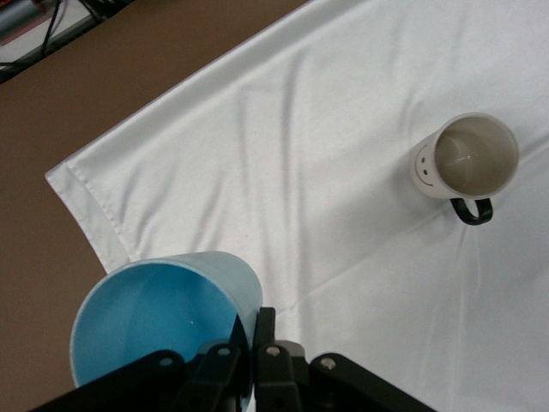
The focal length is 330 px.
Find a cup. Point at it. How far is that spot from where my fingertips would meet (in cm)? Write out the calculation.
Where the fingertips would meet: at (256, 335), depth ≈ 16.4 cm
Cup: at (467, 160), depth ≈ 43.6 cm
Forward = object depth - fingertip depth = 43.6 - 16.4 = 27.2 cm
Right of the fingertips ≈ 26.2 cm
Down from the fingertips ≈ -12.7 cm
Distance = √(forward² + right² + down²) = √(27.2² + 26.2² + (-12.7)²) = 39.8 cm
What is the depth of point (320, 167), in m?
0.455
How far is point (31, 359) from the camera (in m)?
0.481
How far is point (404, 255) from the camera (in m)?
0.447
